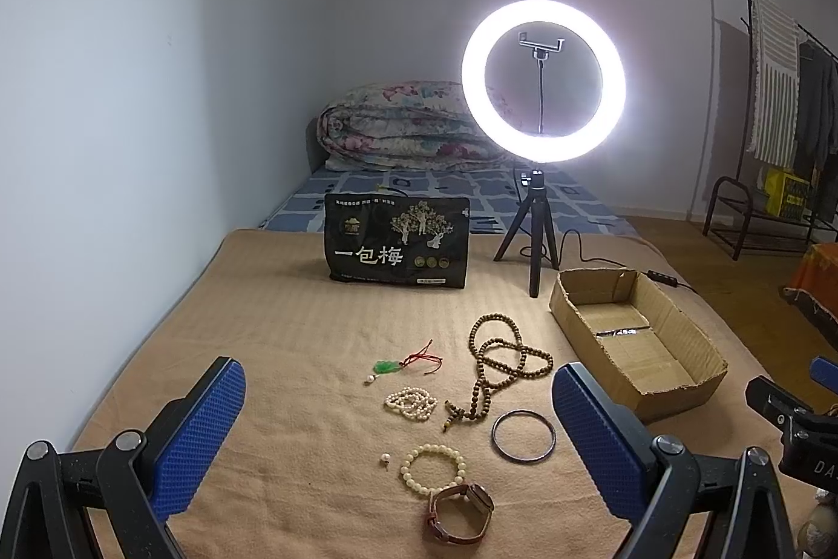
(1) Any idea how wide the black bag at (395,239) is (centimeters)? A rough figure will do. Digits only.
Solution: 14
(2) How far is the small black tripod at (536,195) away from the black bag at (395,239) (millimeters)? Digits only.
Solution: 245
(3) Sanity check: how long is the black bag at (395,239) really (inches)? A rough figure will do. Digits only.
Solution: 9
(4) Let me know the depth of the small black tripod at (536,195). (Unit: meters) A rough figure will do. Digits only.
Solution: 0.58
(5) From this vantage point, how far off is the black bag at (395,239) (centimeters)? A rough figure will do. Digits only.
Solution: 60
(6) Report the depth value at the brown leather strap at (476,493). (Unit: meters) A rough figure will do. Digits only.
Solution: 0.27
